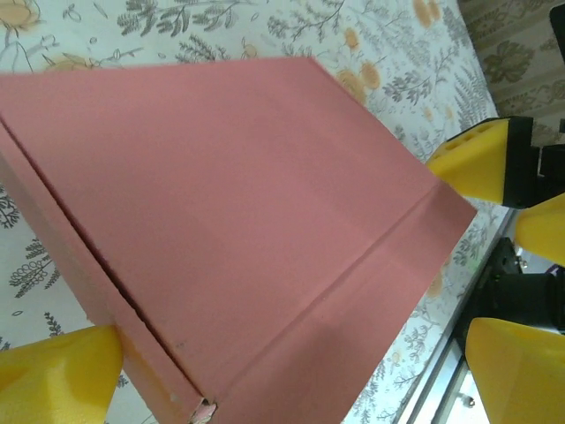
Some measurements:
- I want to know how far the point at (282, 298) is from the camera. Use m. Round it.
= 0.11
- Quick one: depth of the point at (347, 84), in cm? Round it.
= 31
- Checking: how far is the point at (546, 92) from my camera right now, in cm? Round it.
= 54
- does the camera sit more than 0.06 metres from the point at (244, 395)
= Yes
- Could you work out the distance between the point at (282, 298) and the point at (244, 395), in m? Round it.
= 0.03
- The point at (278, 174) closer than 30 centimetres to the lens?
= Yes
